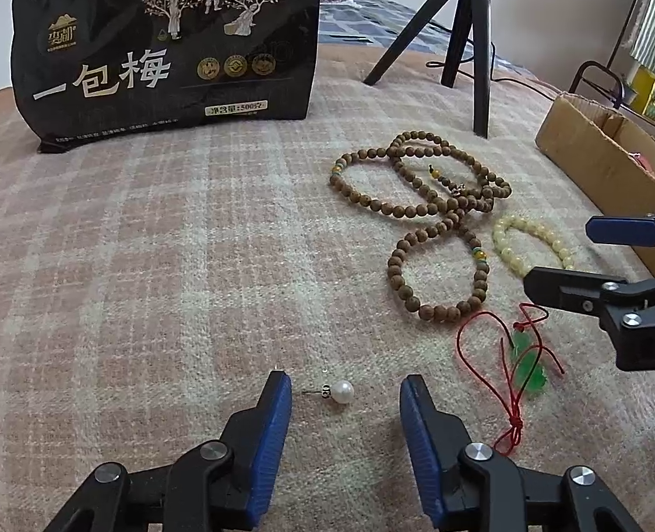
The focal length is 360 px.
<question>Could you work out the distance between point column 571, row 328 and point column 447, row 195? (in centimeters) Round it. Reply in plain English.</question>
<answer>Close to 11 centimeters.</answer>
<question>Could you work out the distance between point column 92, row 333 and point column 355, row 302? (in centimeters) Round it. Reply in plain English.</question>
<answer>Close to 12 centimeters.</answer>
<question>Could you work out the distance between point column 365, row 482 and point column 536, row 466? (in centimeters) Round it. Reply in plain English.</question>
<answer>Close to 7 centimeters.</answer>
